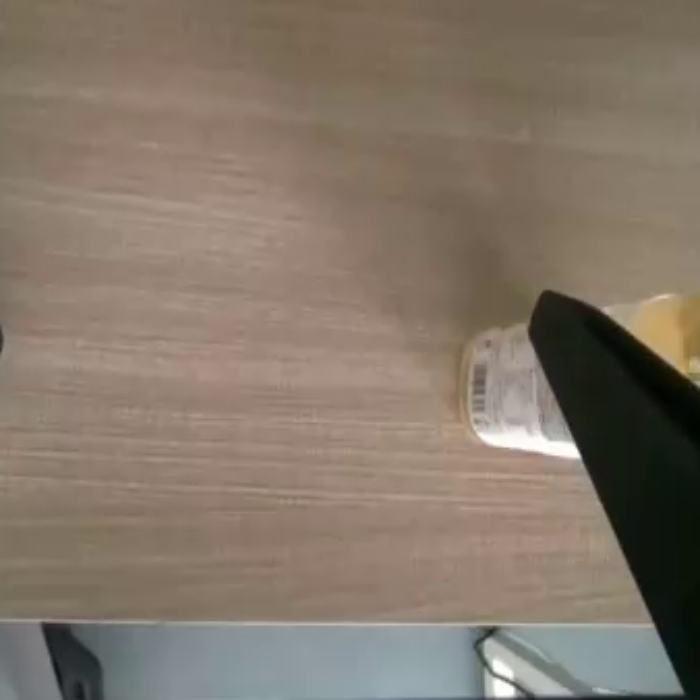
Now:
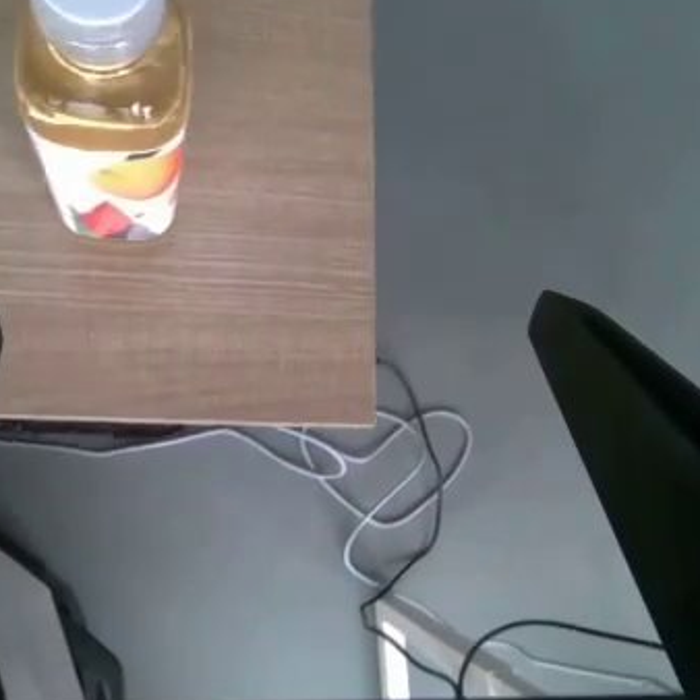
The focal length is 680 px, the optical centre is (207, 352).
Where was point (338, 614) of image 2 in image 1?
[446, 647]
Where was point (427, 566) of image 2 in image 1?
hidden
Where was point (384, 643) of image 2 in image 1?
[488, 674]
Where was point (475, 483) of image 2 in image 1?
hidden
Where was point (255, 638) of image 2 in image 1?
[367, 671]
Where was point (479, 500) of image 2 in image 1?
hidden
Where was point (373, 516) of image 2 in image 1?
hidden
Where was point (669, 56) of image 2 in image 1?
out of view
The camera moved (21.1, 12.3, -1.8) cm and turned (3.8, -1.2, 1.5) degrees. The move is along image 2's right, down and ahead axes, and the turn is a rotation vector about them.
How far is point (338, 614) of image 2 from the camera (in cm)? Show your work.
Match in image 1: (446, 647)
Lens distortion: small
Corrected for the turn = (446, 647) rotated by (-3.8, 1.2, -1.5) degrees = (479, 698)
Shift in x = 479 - 338 = 141 px
Pixels from centre = 479 - 207 = 272 px
Depth = (focal length * move right - pixels from centre * move ahead) / shift = (680 * 21.1 - 272 * (-1.8)) / 141 = (14348 - (-489.6)) / 141 = 14837.6 / 141 = 105.2 cm
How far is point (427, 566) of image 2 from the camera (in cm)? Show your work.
Match in image 1: hidden, so can't triangulate
Depth by eye ≈ 107.2 cm
